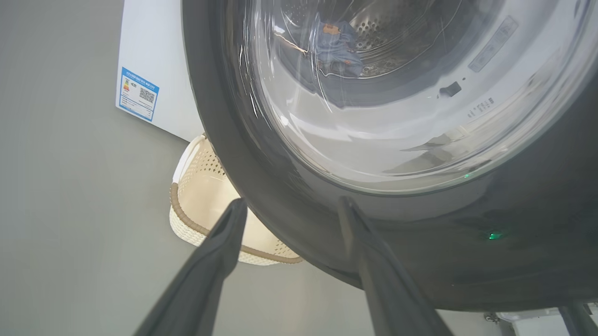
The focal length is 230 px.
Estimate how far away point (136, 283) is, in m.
0.358
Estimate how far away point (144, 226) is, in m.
0.407
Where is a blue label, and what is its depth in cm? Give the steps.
Pixel: (138, 94)
Endpoints: (119, 91), (156, 98)
Size in pixels = √((156 - 119)² + (98 - 91)²) = 38 px
Real size ≈ 7.6 cm
Distance from the camera = focal length × real size / size in pixels = 230 × 7.6 / 38 = 46.0 cm
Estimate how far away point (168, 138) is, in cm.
51.7
